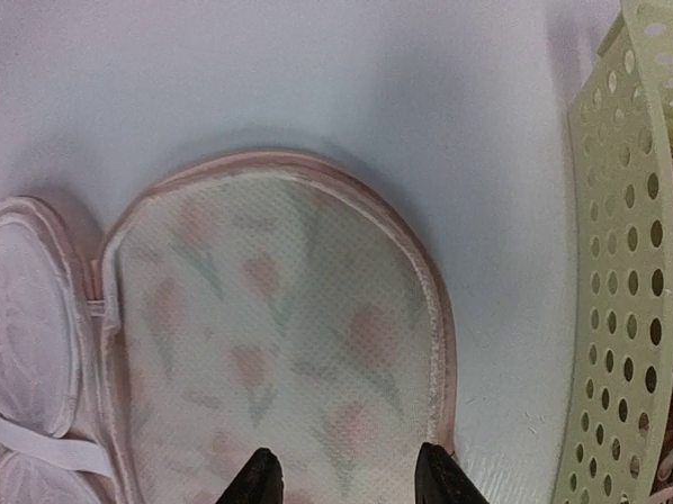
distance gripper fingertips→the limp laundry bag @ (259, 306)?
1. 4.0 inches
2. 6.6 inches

1

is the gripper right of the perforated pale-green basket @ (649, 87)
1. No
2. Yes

1

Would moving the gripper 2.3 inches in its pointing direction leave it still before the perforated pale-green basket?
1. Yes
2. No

2

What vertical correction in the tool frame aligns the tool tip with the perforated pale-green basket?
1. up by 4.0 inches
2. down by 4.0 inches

1

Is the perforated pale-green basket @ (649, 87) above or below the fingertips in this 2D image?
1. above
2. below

1

